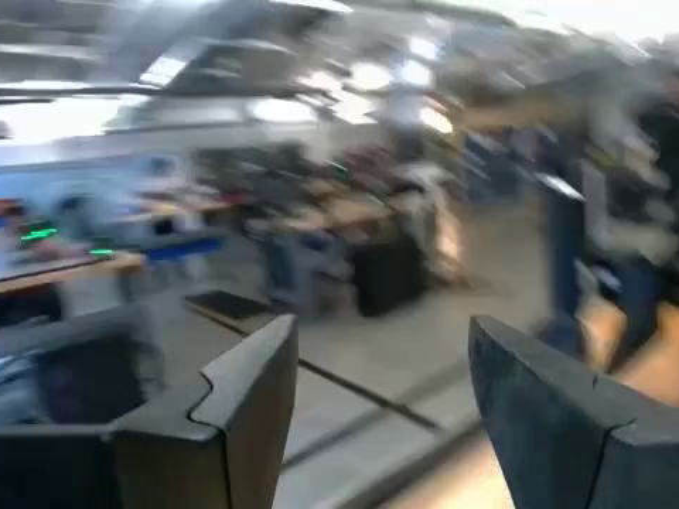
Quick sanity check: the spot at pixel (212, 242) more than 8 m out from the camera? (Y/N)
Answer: N.
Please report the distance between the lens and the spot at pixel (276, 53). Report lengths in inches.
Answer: 171
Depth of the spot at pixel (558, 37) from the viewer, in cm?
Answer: 436
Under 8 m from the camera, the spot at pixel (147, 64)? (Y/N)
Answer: Y.
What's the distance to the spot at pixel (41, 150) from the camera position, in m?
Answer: 3.96
